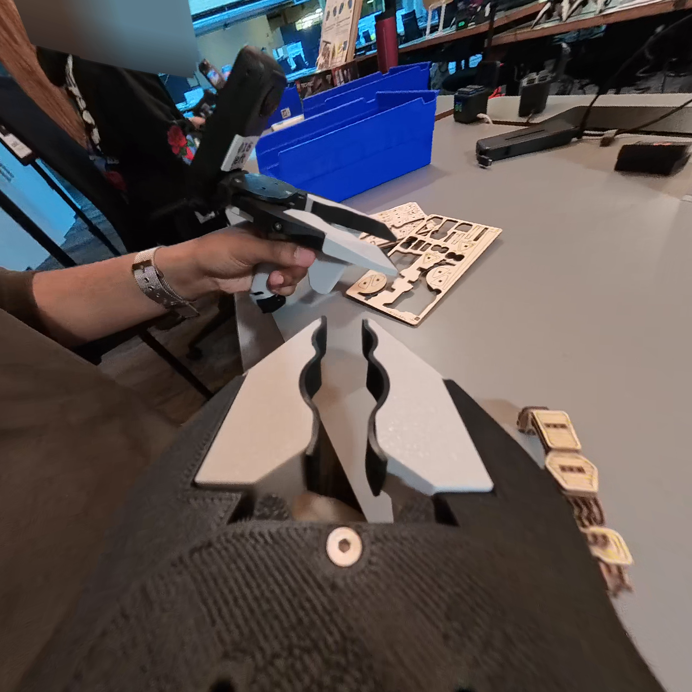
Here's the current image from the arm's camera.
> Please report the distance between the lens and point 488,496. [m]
0.062 metres
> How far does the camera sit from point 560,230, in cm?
31.1 centimetres
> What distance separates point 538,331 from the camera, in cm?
23.0 centimetres
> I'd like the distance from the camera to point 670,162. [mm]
324 millimetres
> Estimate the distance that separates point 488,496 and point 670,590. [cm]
14.3 centimetres
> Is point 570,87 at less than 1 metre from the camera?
Nope
